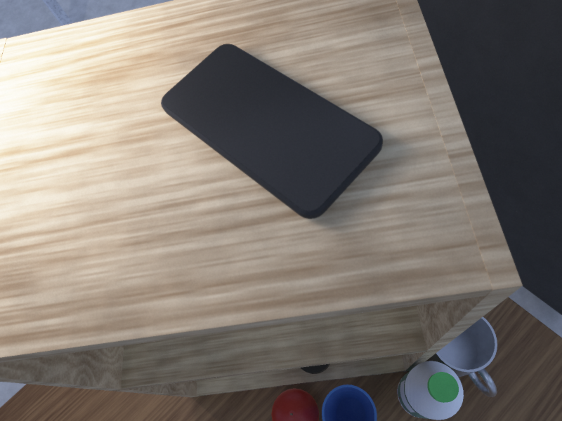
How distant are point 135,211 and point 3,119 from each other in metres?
0.155

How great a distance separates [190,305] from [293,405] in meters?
0.429

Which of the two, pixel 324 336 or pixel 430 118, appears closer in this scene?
pixel 430 118

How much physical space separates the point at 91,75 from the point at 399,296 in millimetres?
285

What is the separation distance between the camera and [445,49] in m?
0.851

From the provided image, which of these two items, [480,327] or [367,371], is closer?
[480,327]

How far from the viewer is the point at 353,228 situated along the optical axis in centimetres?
23.9

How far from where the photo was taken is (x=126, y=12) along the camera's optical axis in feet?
1.178

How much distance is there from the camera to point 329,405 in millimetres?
573

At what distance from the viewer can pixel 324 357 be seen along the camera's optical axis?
1.434ft

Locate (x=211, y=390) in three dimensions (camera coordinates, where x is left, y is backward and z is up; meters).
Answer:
(0.111, -0.670, -0.288)

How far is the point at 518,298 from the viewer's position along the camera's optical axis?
1.281 metres

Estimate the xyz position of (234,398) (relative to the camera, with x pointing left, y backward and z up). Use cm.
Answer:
(7.4, -67.2, -30.3)

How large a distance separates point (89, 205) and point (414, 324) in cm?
33.3

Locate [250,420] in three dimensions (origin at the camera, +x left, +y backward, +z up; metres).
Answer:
(0.048, -0.654, -0.329)

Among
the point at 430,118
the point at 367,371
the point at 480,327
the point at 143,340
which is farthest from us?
the point at 367,371

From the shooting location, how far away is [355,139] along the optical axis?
0.836 ft

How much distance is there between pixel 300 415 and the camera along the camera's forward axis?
588mm

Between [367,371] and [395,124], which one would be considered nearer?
[395,124]

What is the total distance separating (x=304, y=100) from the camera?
0.900ft

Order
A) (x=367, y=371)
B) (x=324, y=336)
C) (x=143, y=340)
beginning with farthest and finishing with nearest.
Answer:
(x=367, y=371)
(x=324, y=336)
(x=143, y=340)

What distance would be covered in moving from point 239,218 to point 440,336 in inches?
8.38

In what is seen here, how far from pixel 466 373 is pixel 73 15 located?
254.6 centimetres
